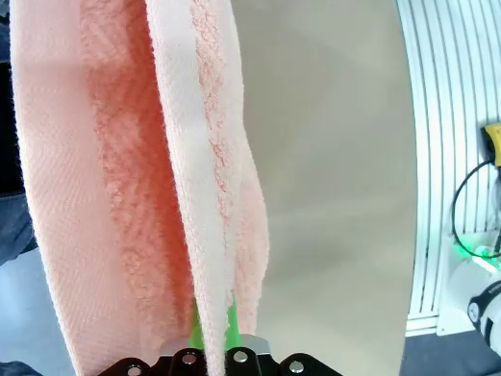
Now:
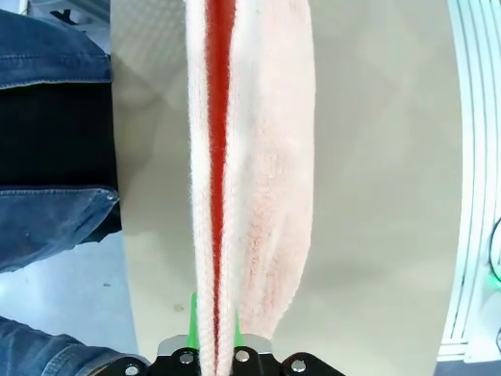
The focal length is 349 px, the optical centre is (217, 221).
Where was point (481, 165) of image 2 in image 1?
[436, 132]
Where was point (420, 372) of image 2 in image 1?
[388, 351]
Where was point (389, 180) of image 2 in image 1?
[333, 156]
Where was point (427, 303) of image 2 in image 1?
[387, 281]
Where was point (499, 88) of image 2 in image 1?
[450, 51]
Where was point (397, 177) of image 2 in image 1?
[341, 152]
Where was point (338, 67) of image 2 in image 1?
[268, 43]
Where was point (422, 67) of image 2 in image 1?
[360, 34]
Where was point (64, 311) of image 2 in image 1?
[37, 316]
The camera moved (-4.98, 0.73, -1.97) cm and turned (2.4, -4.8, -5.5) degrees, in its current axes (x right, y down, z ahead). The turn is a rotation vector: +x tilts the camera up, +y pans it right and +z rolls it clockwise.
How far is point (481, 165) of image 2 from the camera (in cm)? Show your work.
In image 1: (436, 132)
Lens distortion: too large to triangulate
Depth ~ 55.9 cm
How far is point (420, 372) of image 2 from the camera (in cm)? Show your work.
In image 1: (388, 351)
Lens distortion: too large to triangulate
Depth ~ 53.7 cm
